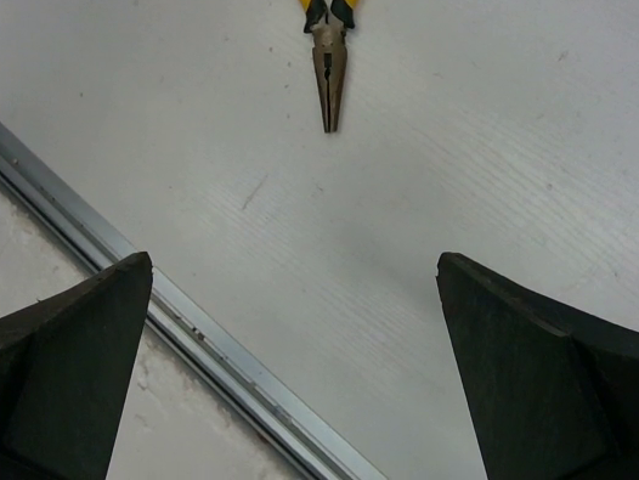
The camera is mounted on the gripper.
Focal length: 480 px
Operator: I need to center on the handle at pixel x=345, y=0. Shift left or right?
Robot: right
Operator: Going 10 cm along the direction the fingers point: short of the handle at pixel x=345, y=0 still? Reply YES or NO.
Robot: YES
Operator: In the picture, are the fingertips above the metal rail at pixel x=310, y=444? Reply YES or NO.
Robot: YES
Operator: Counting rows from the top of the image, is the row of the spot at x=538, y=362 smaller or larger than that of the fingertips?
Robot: larger
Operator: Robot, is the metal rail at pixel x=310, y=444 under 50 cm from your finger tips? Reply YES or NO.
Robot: YES
